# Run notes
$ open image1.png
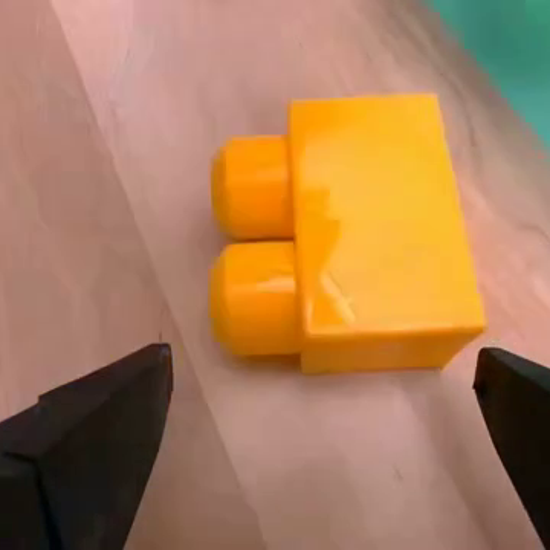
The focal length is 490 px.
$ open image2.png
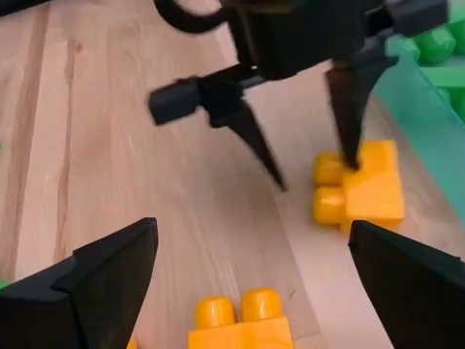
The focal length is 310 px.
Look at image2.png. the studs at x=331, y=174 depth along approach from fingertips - 4.9 inches
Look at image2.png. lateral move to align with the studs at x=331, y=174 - 2.6 inches right
